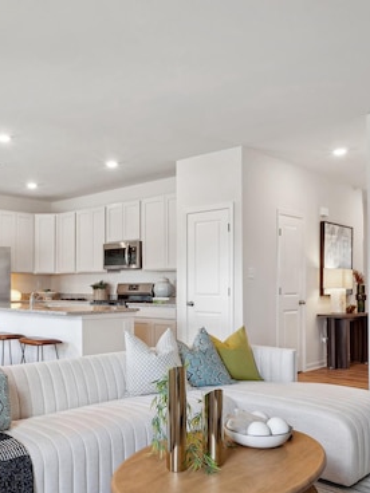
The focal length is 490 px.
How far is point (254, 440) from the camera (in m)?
2.107
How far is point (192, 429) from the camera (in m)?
1.946
